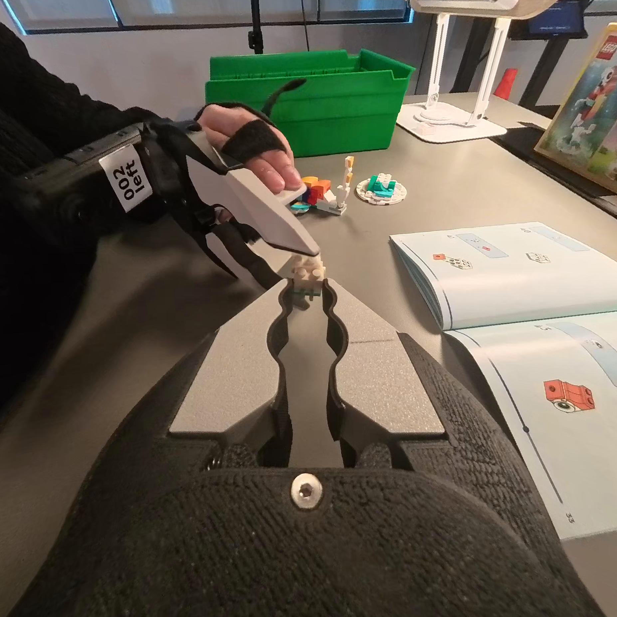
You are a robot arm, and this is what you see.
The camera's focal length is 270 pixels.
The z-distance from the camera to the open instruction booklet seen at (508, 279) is 21.9cm.
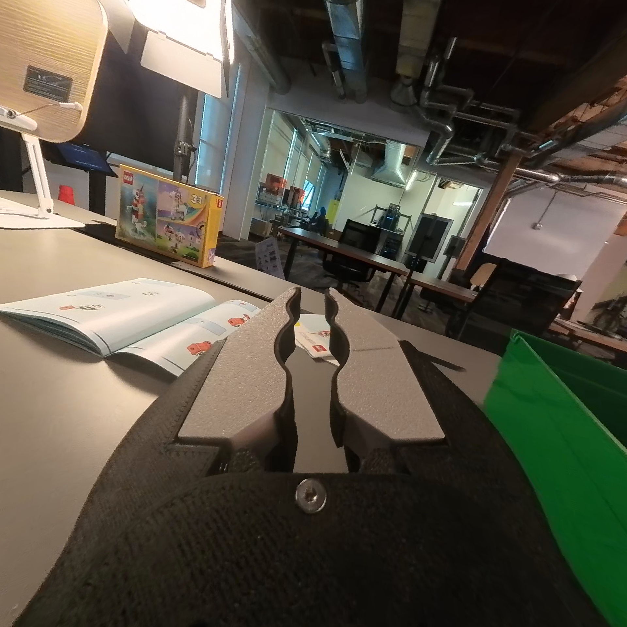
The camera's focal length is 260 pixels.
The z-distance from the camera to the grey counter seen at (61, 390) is 18.4cm.
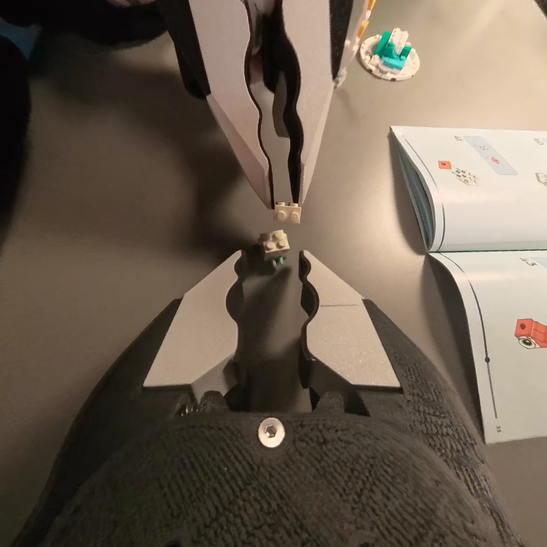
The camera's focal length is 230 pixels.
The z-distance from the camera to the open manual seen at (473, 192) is 17.3cm.
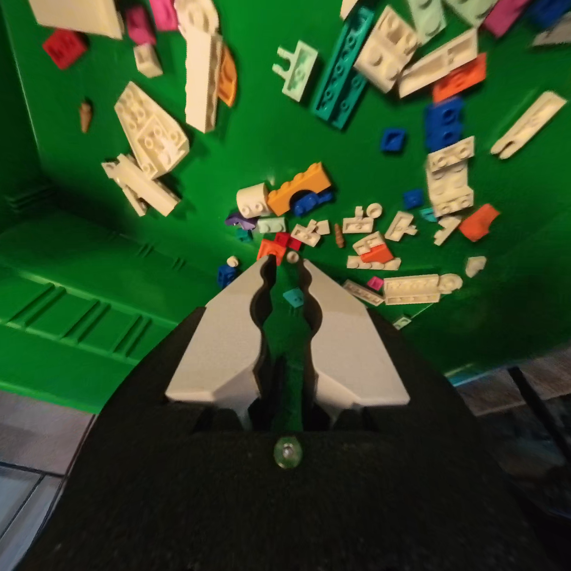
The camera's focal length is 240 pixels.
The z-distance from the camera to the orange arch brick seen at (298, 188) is 11.9cm.
